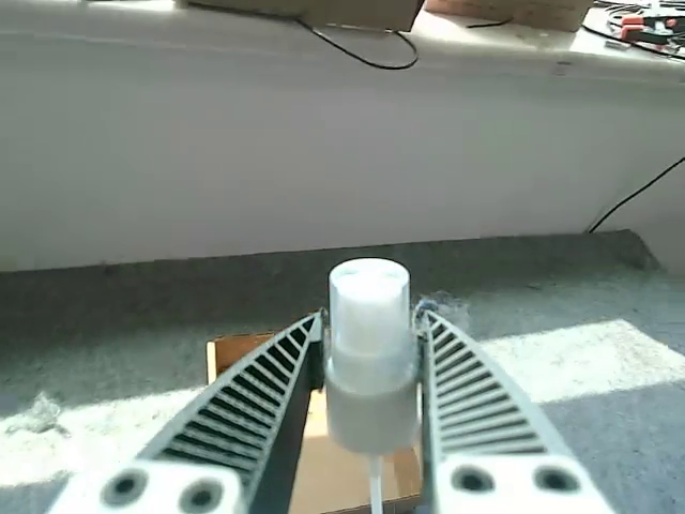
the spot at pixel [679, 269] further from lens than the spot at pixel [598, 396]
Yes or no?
Yes.
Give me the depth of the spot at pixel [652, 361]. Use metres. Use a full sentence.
The distance between the lens and the spot at pixel [652, 361] is 0.545m.
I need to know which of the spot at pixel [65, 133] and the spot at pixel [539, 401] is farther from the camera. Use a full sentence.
Of the spot at pixel [65, 133] and the spot at pixel [539, 401], the one sitting further away is the spot at pixel [539, 401].
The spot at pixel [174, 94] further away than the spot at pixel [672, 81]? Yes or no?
No.
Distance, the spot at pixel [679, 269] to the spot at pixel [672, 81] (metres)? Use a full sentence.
The segment joining the spot at pixel [679, 269] and the spot at pixel [672, 81] has a length of 0.444m.
